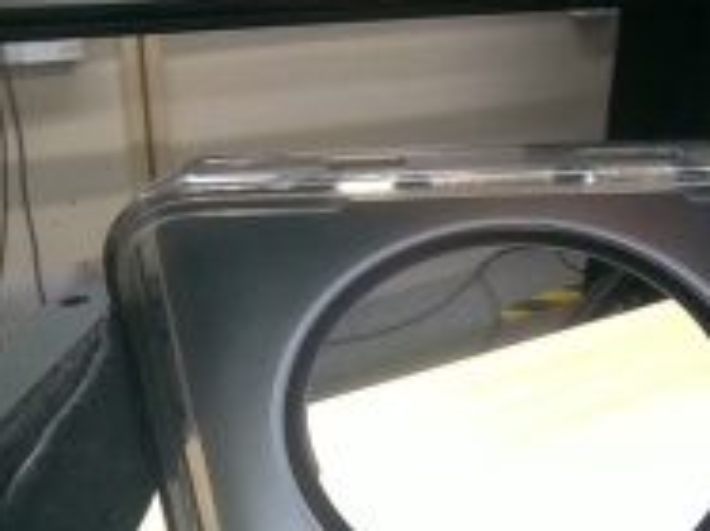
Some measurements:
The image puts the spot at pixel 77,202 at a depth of 4.6 feet.
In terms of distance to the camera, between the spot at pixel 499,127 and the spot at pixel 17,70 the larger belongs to the spot at pixel 499,127.
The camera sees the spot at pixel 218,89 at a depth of 4.8 feet.
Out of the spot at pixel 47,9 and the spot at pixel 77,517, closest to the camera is the spot at pixel 77,517.
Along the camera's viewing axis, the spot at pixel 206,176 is 0.3 feet out.
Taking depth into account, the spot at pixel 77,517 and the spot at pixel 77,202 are 4.6 feet apart.
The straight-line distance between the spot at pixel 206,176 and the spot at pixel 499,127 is 6.2 feet.
